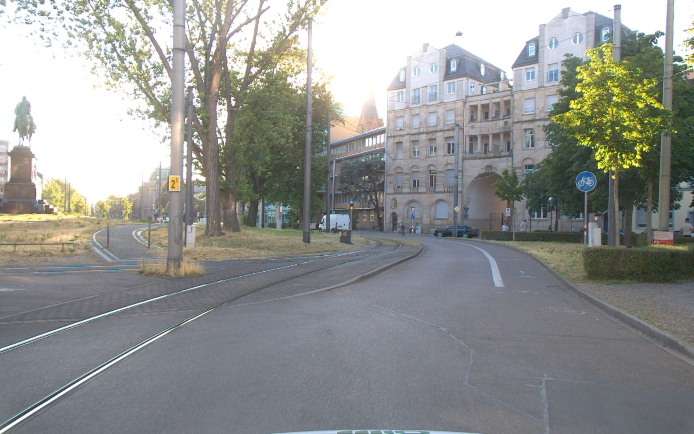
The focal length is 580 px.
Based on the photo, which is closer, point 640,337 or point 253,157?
point 640,337

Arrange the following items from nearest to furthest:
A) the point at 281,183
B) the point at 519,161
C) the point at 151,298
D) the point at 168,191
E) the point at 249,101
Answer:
the point at 151,298
the point at 168,191
the point at 249,101
the point at 281,183
the point at 519,161

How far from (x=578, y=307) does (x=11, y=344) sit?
10.2 meters

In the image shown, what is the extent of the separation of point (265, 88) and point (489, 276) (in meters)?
19.3

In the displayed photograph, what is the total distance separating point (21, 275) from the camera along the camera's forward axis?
16.2 metres

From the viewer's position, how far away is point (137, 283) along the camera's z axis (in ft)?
46.4

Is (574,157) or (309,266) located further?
(574,157)

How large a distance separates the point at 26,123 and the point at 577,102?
170 feet

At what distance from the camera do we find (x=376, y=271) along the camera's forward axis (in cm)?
1849

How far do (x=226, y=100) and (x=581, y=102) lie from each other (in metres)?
22.3

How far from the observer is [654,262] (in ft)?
53.5

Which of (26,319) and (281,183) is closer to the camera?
(26,319)

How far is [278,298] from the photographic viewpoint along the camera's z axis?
11.9m

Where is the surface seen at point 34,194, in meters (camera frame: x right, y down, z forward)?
(-29.10, -1.70, 53.31)

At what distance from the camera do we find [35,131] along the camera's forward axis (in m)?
55.4

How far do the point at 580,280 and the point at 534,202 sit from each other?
3576 centimetres

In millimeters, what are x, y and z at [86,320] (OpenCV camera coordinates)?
(-4170, 1600, 9136)

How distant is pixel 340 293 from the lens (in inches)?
520

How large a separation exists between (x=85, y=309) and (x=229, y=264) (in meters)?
11.0

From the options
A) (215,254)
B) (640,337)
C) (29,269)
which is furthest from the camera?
(215,254)

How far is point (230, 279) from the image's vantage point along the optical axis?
15722mm

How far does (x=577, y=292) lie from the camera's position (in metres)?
15.1

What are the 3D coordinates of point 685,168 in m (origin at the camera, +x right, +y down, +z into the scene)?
(16.25, -2.08, 28.52)
